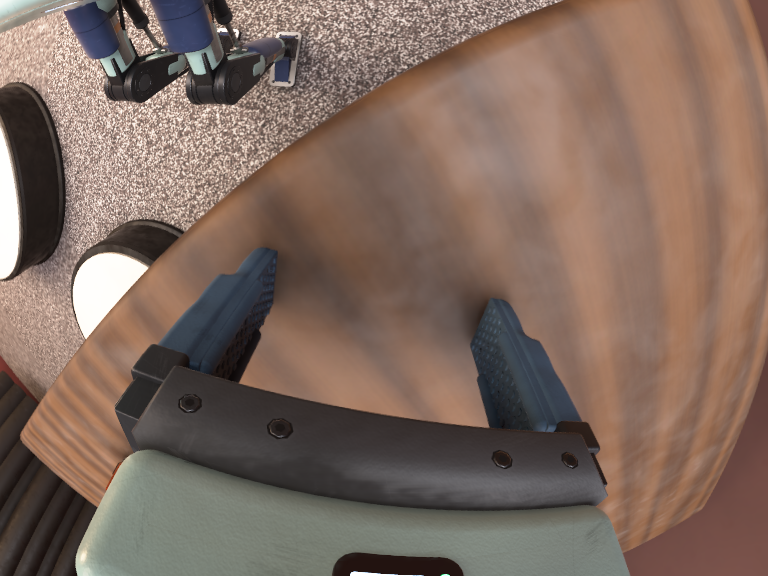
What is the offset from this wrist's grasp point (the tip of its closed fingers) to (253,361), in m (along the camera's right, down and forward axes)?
(-0.067, 0.033, 0.019)

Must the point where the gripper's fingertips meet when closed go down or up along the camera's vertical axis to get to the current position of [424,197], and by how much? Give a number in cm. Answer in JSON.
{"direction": "up", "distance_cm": 4.1}

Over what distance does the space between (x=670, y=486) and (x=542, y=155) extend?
43.9cm

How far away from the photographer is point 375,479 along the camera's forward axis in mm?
52

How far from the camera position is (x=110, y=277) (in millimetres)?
873

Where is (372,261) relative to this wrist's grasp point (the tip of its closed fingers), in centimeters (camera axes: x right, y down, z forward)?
(-0.3, -1.7, -0.9)

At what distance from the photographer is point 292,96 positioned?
837 millimetres

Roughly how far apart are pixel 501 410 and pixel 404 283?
6.6 centimetres

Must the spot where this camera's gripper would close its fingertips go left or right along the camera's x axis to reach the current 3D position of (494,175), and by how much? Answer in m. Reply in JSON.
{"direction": "right", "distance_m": 0.045}

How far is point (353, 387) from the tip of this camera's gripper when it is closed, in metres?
0.06

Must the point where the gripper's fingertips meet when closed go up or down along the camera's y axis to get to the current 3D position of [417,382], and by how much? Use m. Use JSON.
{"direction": "down", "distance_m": 0.043}

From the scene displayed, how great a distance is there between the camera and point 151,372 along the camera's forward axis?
0.07 metres

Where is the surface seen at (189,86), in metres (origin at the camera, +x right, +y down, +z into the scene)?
(-0.319, -0.331, 0.444)

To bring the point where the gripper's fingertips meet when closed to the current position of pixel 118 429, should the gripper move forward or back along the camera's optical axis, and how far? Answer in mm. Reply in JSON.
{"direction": "forward", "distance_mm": 65}

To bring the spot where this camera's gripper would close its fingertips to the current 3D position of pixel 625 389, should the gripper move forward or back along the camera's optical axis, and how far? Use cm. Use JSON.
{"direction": "forward", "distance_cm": 2.9}

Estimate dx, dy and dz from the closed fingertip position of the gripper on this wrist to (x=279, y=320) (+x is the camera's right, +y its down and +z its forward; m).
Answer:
(-0.048, 0.010, 0.006)

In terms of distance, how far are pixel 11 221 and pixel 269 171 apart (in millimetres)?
1469

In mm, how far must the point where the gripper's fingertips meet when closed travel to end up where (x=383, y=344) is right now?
24

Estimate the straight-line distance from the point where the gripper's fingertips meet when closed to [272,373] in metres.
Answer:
0.07

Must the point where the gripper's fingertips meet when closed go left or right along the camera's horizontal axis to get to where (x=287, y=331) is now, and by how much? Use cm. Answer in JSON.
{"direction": "left", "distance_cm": 4.5}
